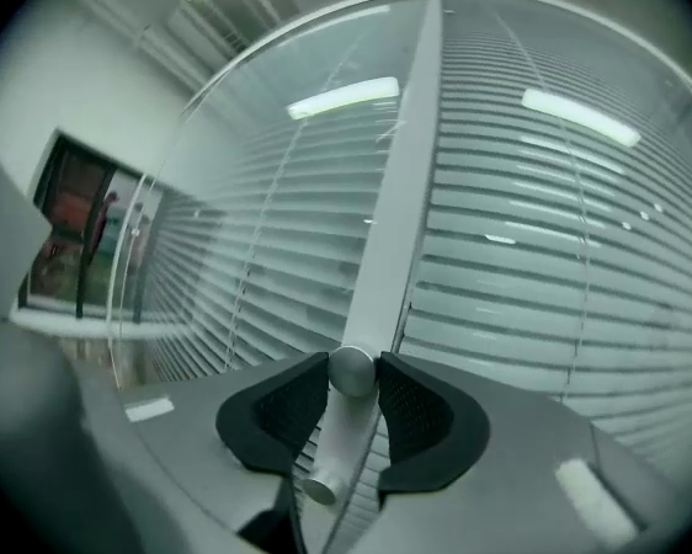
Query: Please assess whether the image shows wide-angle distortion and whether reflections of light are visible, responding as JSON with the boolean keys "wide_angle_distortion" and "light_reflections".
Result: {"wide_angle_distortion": true, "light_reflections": true}
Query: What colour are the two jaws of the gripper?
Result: The two jaws of the gripper are black.
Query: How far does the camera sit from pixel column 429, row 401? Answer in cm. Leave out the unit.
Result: 6.4
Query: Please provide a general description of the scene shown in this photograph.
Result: The photograph shows a gripper positioned with its two jaws around a round knob on a pale vertical frame between glass panels. Horizontal slatted blinds are visible through the glass, and bright lights are reflected in it. A dark-framed opening or window appears in a white wall on the left.
